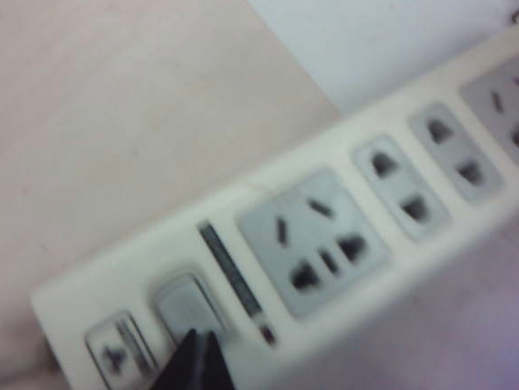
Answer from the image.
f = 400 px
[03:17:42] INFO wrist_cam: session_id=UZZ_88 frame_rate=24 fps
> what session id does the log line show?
it's UZZ_88
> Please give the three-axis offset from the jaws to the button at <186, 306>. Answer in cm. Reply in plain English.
Should be 0.4 centimeters left, 0.4 centimeters up and 0.6 centimeters forward.
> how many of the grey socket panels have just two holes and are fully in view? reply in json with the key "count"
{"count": 2}
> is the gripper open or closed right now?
it looks closed, with the dark tips close together at the bottom edge.
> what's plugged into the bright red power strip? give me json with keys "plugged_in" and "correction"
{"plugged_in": null, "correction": "the power strip is white or cream, not red, and nothing is plugged into the sockets in view"}
